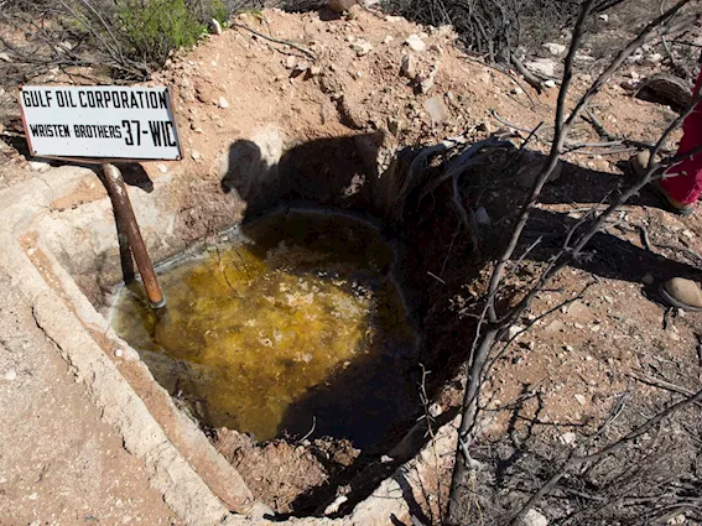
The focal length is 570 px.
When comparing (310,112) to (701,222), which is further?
(310,112)

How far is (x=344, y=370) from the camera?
158 inches

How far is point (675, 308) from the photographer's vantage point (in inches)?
127

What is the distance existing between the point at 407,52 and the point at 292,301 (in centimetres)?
228

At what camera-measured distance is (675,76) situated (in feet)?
15.7

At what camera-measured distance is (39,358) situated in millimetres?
2912

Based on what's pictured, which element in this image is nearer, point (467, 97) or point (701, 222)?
point (701, 222)

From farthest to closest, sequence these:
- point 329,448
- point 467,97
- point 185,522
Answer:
point 467,97
point 329,448
point 185,522

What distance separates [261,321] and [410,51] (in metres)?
2.56

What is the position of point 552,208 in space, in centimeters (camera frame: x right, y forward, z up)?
(135, 381, 36)

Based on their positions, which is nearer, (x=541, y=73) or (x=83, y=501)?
(x=83, y=501)

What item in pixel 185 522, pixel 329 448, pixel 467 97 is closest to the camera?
pixel 185 522

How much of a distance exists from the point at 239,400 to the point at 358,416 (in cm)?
81

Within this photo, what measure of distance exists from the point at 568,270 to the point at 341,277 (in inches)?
75.0

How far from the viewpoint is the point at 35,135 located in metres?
3.78

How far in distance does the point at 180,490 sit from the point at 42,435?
0.74 m

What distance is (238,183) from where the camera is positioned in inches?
188

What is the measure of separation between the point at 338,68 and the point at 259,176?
1.13m

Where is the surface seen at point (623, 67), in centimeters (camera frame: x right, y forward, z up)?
(244, 510, 175)

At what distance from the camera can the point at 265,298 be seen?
4488 mm

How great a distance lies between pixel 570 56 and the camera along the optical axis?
4.26ft

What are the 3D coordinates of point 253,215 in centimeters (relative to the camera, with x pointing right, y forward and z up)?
(-88, 509, 42)

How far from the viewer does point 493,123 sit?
443 centimetres
